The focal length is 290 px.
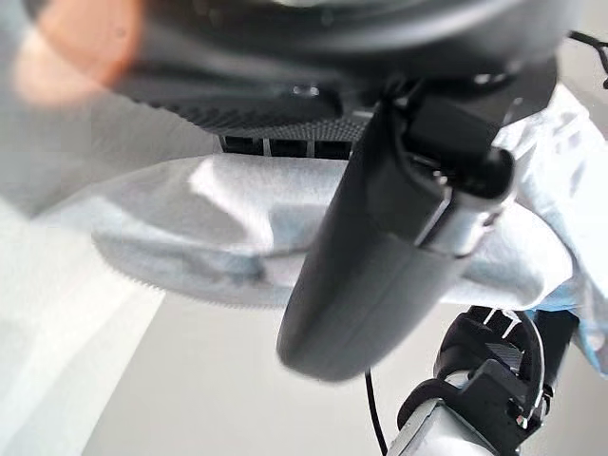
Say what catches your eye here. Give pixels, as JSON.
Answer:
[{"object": "pale cloth", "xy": [190, 218]}]

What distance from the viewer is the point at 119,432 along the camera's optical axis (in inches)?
19.44

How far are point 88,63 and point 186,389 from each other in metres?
0.60

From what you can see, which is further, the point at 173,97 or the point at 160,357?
the point at 160,357

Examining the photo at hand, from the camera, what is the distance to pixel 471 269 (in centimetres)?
13.1

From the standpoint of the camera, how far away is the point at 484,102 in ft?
0.17

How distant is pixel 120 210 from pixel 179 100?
0.288 feet

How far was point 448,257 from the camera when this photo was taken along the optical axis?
66 mm

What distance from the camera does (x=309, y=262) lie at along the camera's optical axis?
0.286 ft

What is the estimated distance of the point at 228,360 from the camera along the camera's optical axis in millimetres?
561

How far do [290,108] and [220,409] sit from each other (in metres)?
0.63

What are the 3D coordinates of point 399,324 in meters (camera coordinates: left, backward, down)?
(-0.023, -0.081, 0.024)

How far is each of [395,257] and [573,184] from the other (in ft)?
0.53

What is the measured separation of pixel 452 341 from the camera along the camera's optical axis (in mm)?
277

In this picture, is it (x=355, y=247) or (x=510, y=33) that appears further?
(x=355, y=247)

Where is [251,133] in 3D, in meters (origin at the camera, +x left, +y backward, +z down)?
(0.018, -0.080, -0.029)

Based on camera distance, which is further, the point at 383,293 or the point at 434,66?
the point at 383,293

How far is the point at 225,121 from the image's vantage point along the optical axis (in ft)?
0.23
